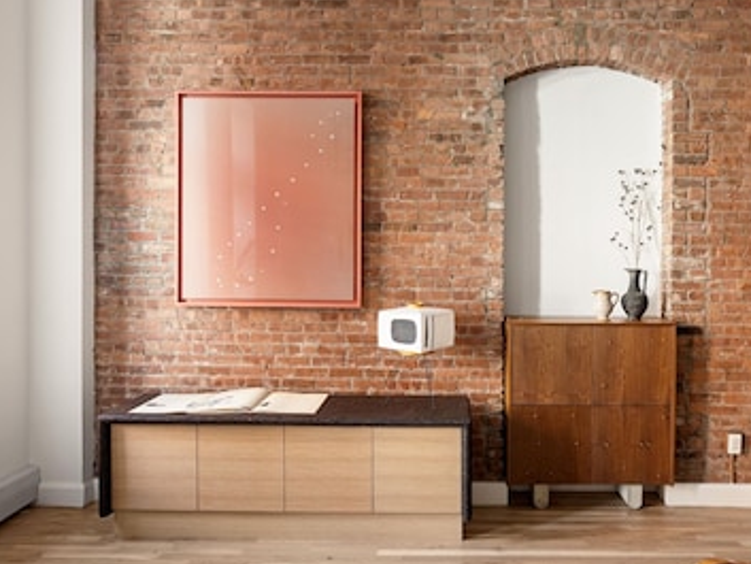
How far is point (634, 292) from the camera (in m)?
5.344
